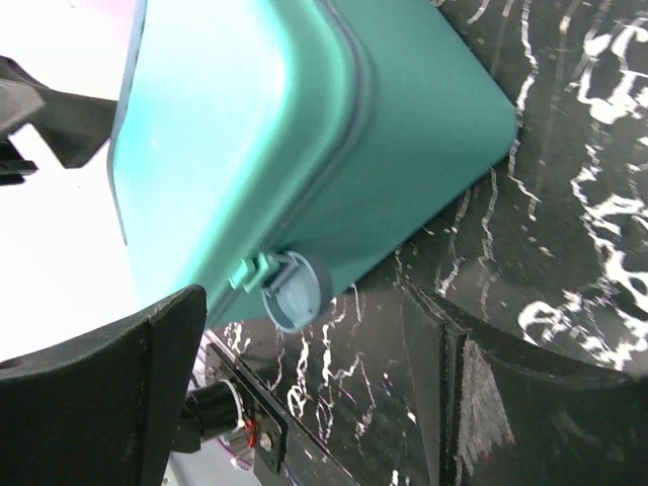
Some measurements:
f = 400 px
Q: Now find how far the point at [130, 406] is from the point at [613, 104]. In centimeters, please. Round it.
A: My estimate is 22 cm.
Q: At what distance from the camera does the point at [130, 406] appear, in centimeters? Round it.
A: That's 9 cm.
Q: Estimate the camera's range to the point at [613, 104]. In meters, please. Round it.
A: The camera is 0.18 m from the point at [613, 104].
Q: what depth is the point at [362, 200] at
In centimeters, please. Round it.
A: Roughly 18 cm from the viewpoint.
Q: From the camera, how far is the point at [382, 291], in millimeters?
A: Maybe 299 mm.
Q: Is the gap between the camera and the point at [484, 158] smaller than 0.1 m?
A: No.
